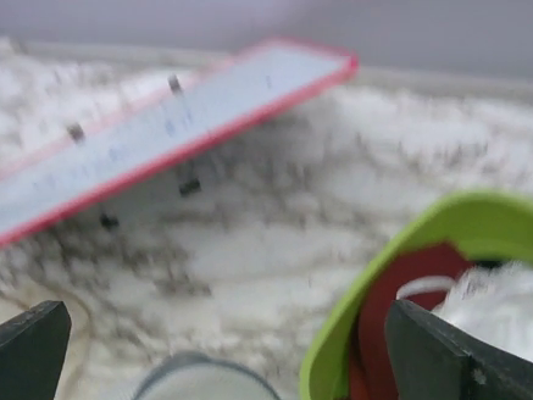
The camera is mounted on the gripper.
**Question:** fingertips to the lime-green plastic tub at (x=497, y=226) under 20 cm? True or false?
**Answer:** False.

